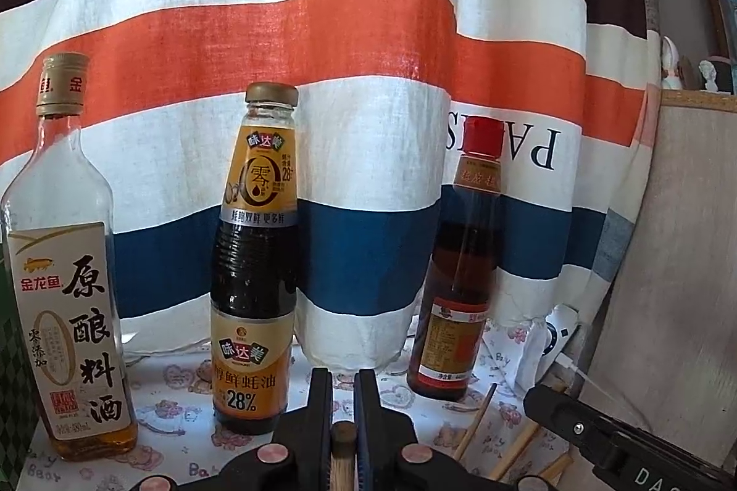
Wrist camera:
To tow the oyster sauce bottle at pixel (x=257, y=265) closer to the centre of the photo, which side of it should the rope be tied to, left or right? Right
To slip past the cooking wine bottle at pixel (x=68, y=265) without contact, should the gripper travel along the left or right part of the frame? Right
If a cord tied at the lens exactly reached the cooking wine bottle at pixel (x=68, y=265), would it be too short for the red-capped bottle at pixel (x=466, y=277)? Yes
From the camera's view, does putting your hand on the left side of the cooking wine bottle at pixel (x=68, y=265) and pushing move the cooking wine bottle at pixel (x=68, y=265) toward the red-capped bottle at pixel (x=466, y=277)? Yes
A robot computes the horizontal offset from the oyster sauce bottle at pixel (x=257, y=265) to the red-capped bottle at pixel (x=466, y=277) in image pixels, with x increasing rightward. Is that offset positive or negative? Positive
